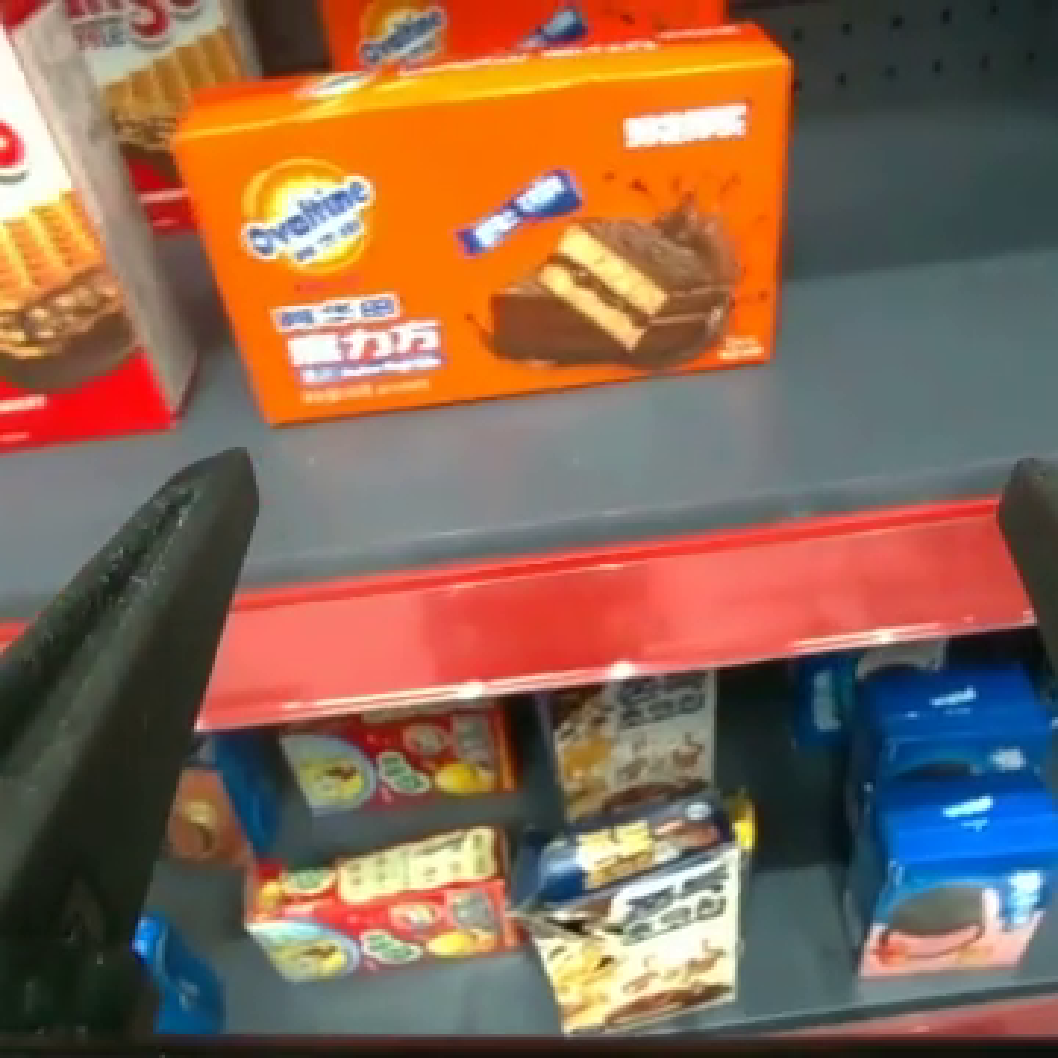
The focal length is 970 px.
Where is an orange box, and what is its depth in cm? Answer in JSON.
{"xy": [489, 221], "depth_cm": 28.5}
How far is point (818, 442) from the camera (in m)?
0.30
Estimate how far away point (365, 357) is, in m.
0.31
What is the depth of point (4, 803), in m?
0.07
